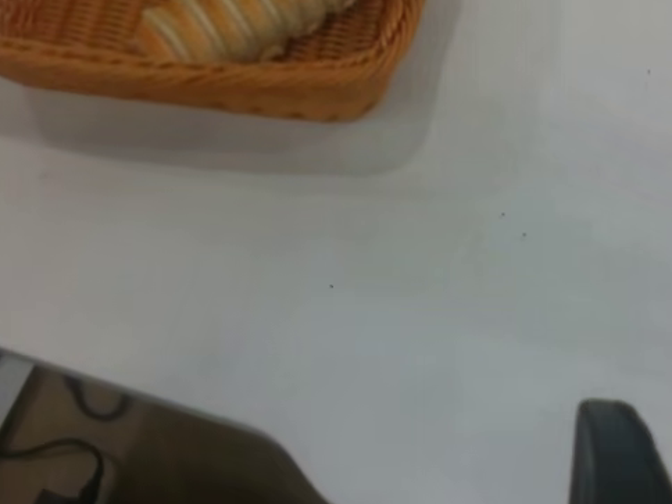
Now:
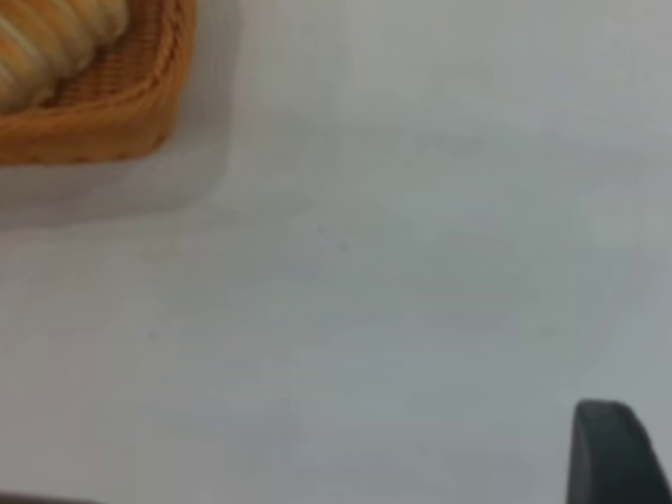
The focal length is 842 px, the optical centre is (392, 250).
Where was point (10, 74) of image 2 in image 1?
[249, 27]
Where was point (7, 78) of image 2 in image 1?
[246, 30]
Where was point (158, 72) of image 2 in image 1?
[385, 42]
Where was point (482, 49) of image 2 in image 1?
out of view
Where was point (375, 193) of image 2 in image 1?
[565, 192]
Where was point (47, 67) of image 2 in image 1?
[282, 25]
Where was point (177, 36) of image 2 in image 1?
[406, 11]
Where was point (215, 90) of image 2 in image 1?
[426, 70]
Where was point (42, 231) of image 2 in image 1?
[250, 176]
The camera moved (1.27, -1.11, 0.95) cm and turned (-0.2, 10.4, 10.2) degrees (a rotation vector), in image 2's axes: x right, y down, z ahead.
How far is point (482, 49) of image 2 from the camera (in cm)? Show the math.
Same point in image 1: out of view, so can't triangulate
Estimated depth ≈ 52.4 cm
